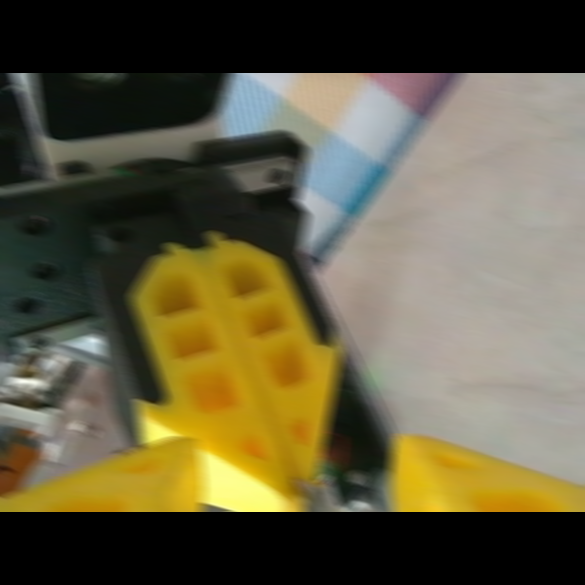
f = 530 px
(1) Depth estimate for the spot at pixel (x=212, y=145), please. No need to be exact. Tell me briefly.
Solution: Around 6 inches.
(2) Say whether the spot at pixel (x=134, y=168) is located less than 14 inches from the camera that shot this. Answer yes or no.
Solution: yes
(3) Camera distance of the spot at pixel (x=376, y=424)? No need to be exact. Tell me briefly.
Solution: 20 inches.
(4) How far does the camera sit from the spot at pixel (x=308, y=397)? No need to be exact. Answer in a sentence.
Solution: The camera is 5 inches from the spot at pixel (x=308, y=397).
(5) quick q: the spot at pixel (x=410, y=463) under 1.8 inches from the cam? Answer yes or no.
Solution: no
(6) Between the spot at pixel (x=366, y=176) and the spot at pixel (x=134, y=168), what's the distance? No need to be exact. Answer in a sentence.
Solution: I get 26 inches.
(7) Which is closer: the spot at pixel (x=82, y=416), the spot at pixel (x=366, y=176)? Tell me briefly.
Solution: Looks like the spot at pixel (x=366, y=176).
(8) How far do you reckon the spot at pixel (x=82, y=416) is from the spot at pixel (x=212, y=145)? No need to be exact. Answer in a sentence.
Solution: They're about 35 inches apart.
